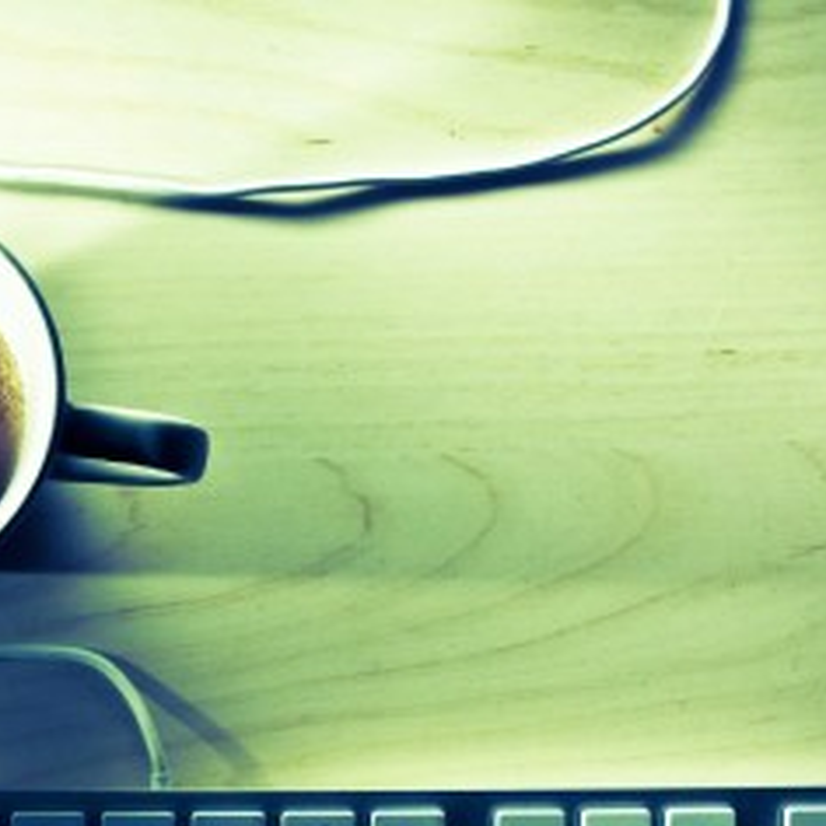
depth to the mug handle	0.547 metres
